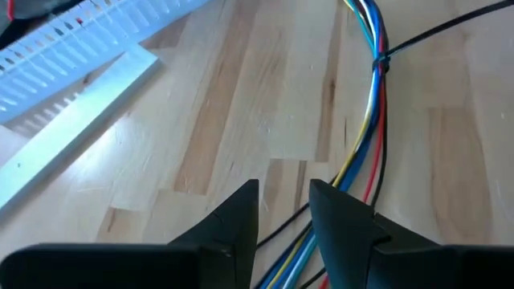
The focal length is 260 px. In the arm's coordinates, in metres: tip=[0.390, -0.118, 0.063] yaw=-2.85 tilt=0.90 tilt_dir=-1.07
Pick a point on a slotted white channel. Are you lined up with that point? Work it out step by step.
Slotted white channel: at (65, 49)
Spot straight below the gripper: (302, 228)
Gap right in the picture ~ -0.240 m
Gap up in the picture ~ 0.199 m
Picture right, in the arm's axes = (cos(yaw), sin(yaw)) = (cos(-2.85), sin(-2.85)) = (-0.958, -0.287)
Picture up, in the arm's axes = (-sin(yaw), cos(yaw)) = (0.287, -0.958)
Move = gap right * picture right + gap up * picture up = -0.240 * (-0.958, -0.287) + 0.199 * (0.287, -0.958) = (0.287, -0.122) m
Target = tip + move = (0.390, -0.118) + (0.287, -0.122) = (0.677, -0.240) m
Length of the move = sqrt(0.287**2 + (-0.122)**2) = 0.312 m
Lined up (within 0.02 m)? 0.312 >= 0.02, so no
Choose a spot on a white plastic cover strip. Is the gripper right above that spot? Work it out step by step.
White plastic cover strip: at (59, 137)
Spot straight below the gripper: (302, 228)
Gap right in the picture ~ -0.238 m
Gap up in the picture ~ 0.103 m
Picture right, in the arm's axes = (cos(yaw), sin(yaw)) = (cos(-2.85), sin(-2.85)) = (-0.958, -0.287)
Picture up, in the arm's axes = (-sin(yaw), cos(yaw)) = (0.287, -0.958)
Move = gap right * picture right + gap up * picture up = -0.238 * (-0.958, -0.287) + 0.103 * (0.287, -0.958) = (0.258, -0.030) m
Target = tip + move = (0.390, -0.118) + (0.258, -0.030) = (0.648, -0.148) m
Length of the move = sqrt(0.258**2 + (-0.030)**2) = 0.260 m
Lined up (within 0.02 m)? 0.260 >= 0.02, so no
